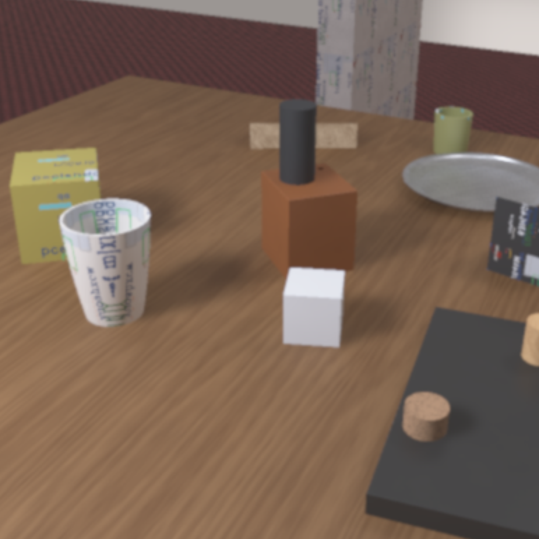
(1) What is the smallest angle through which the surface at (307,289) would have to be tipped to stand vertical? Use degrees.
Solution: 89
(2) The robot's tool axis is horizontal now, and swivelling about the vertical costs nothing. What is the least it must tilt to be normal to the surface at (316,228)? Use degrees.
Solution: 0
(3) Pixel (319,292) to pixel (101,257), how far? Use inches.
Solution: 5.8
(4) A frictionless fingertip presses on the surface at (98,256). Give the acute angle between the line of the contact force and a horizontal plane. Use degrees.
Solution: 5
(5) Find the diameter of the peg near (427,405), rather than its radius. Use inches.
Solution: 1.0
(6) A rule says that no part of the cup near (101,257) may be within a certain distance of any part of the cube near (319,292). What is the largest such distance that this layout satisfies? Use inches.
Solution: 3.9
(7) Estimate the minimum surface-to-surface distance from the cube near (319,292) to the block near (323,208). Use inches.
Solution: 1.9
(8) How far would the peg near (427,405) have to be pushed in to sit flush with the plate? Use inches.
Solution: 0.6
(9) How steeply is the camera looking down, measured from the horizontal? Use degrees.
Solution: 28
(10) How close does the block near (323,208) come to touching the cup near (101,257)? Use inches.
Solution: 4.1
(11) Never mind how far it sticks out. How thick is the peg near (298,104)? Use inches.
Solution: 1.1
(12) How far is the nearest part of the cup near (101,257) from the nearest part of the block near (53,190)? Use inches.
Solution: 2.4
